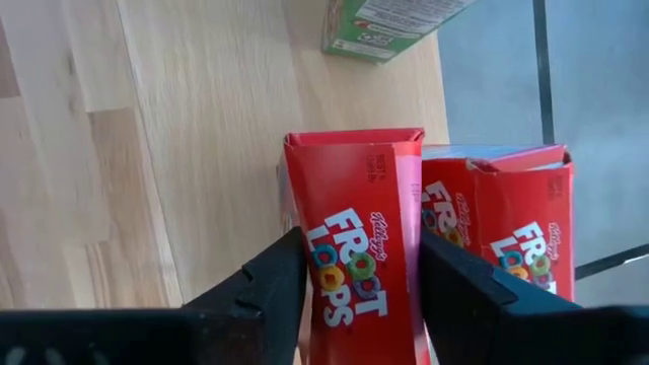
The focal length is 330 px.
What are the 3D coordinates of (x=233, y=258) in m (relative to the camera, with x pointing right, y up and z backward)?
(-0.060, -0.046, -0.203)

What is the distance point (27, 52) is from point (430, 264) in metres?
0.37

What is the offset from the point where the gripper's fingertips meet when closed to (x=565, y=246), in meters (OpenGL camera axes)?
(0.069, -0.003, -0.001)

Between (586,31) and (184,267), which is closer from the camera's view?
(184,267)

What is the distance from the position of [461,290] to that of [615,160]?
90.57 inches

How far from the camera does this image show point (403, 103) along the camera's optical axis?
22.9cm

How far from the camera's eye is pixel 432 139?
0.777ft

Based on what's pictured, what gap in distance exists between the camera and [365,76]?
219mm

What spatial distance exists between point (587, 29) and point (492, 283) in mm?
2168

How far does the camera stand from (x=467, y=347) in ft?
0.22

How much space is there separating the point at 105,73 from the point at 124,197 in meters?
0.12

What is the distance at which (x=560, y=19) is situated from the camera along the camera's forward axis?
5.189 feet

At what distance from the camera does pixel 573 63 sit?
163.0 cm

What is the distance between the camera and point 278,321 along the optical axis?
0.07 m

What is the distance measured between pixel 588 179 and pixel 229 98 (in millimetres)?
2103

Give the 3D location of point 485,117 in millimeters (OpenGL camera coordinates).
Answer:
(706, 304, -1497)

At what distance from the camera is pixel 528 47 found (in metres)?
1.54

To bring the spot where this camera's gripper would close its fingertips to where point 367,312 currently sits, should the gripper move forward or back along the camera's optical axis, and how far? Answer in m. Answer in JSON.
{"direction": "back", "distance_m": 0.021}

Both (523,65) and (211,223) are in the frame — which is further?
(523,65)

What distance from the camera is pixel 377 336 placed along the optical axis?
0.289 feet

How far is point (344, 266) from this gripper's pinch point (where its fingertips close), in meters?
0.02

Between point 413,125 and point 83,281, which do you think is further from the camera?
point 83,281

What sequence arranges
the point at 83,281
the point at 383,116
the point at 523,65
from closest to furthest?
1. the point at 383,116
2. the point at 83,281
3. the point at 523,65

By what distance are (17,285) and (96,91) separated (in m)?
0.19

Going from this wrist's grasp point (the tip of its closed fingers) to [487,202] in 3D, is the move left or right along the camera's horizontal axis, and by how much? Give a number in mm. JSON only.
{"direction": "right", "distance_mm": 41}

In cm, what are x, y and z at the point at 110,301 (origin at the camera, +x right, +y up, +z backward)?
(-21.4, -11.4, -31.5)

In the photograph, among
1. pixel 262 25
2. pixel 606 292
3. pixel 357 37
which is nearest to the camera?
pixel 357 37
